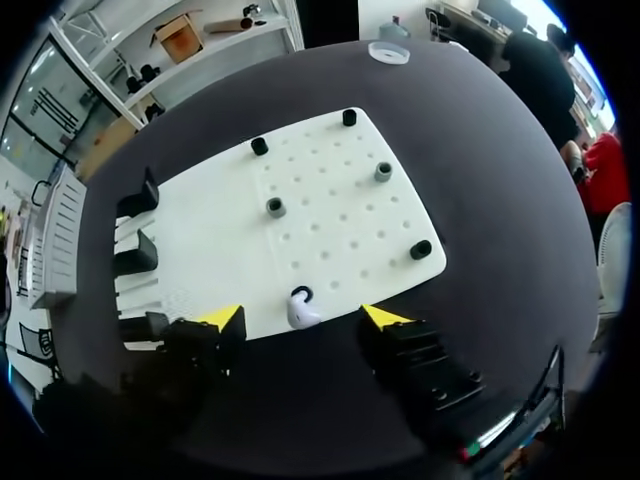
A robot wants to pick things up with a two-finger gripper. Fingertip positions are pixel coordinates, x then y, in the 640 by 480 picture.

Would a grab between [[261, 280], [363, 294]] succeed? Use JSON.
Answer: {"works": false, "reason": "slips"}

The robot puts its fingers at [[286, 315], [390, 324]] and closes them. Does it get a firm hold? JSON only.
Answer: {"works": false, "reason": "blocked"}

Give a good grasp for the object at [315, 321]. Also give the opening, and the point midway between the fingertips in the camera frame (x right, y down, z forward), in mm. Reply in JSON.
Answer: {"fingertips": [[290, 281], [324, 337]], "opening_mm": 40, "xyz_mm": [0, 45, 120]}

